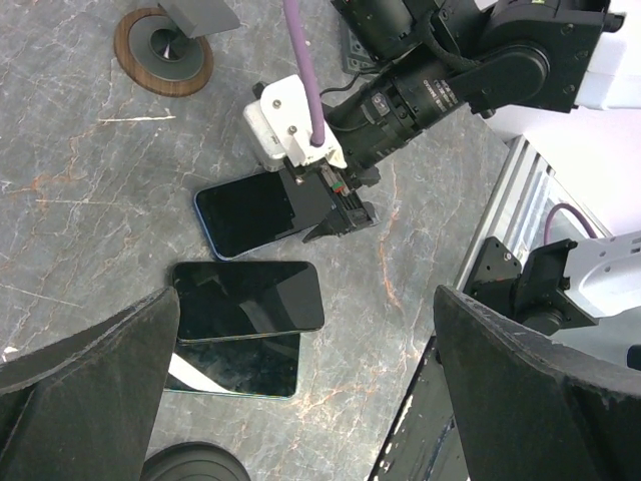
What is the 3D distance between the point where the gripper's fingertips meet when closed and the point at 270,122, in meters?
0.153

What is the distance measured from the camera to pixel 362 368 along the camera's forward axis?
17.88 inches

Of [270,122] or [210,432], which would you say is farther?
[210,432]

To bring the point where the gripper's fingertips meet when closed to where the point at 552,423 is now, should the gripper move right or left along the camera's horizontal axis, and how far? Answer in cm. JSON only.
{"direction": "right", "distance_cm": 4.5}

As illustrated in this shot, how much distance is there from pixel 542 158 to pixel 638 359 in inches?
13.75

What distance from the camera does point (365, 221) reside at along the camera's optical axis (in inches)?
13.71

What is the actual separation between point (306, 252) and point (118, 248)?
0.594ft

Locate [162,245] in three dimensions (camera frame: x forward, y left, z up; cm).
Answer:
(38.2, 14.1, -0.4)

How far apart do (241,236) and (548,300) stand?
30.8 centimetres

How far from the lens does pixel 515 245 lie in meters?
0.623

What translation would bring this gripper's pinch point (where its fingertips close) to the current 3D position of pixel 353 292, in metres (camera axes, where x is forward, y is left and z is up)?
(0.321, -0.039, -0.037)

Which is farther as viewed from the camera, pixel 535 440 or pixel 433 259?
pixel 433 259

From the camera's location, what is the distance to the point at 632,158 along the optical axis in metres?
0.642

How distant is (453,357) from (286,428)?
0.315 metres

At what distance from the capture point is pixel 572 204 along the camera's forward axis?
71.8 centimetres

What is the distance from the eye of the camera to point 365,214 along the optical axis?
358 millimetres

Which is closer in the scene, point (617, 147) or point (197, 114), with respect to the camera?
point (197, 114)

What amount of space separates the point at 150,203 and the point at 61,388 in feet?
1.090

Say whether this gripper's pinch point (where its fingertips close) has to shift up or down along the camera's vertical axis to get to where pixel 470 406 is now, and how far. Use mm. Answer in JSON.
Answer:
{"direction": "down", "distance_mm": 25}

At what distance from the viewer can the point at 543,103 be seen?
278mm

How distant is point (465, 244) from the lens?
57.4 cm

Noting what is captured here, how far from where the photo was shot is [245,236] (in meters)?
0.415

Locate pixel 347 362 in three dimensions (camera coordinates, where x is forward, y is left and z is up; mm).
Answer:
(447, -27, -125)

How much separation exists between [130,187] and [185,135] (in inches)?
2.98

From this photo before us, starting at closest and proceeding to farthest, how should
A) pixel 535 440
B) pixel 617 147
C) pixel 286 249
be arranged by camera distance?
pixel 535 440 < pixel 286 249 < pixel 617 147

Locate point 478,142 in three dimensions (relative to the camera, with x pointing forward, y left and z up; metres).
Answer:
(0.638, -0.231, 0.143)

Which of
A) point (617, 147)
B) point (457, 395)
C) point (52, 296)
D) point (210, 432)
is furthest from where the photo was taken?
point (617, 147)
